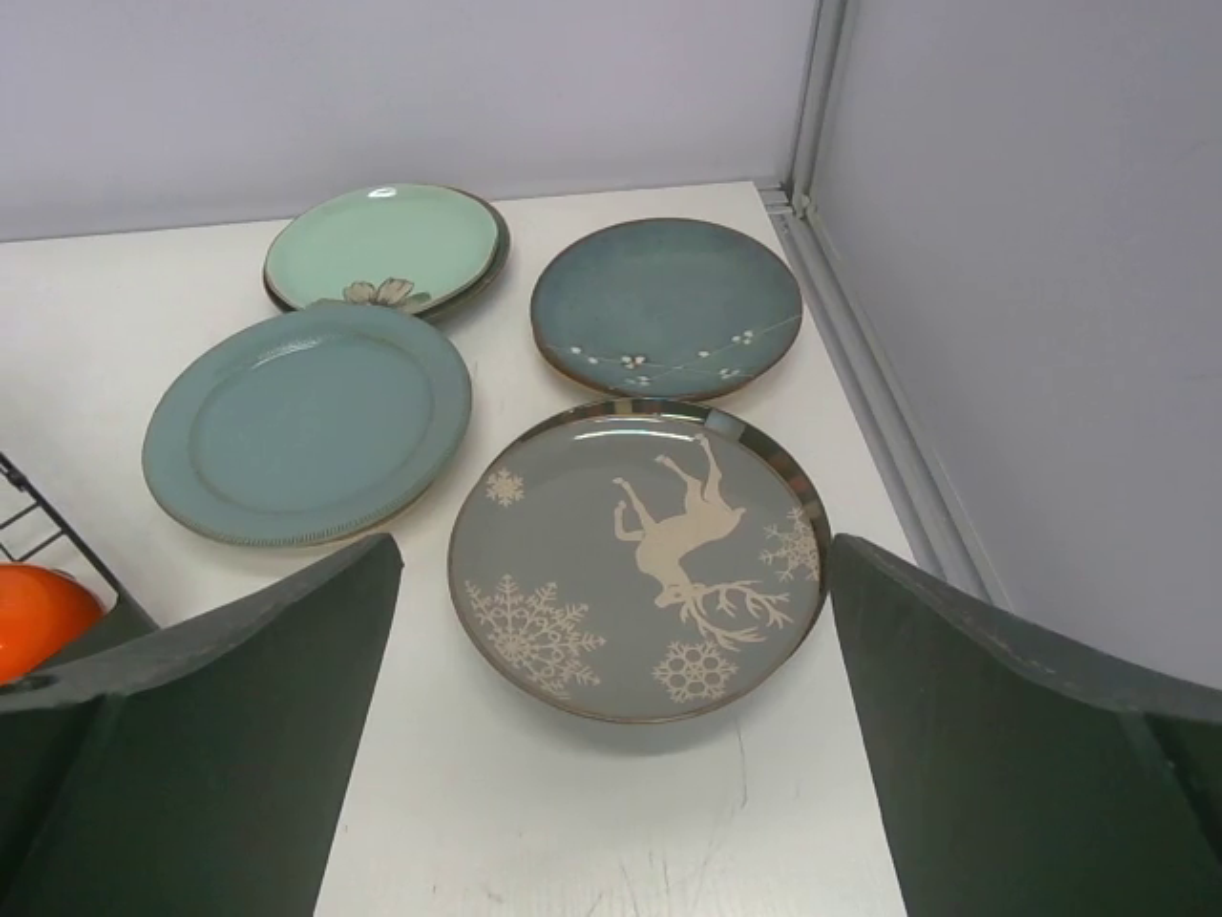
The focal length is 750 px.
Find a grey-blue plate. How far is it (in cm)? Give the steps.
Location: (319, 419)
Edge pixels: (145, 477), (468, 378)
Apparent size = sqrt((468 - 145)**2 + (477 - 378)**2) = 338 px
Actual size ~ 22.0 cm
Distance from the camera = focal length * actual size / apparent size = 750 * 22.0 / 338 = 48.8 cm
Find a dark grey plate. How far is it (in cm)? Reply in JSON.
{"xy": [638, 549], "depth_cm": 45.6}
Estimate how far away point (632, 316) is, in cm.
61.2
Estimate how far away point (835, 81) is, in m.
0.705
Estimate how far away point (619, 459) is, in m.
0.500
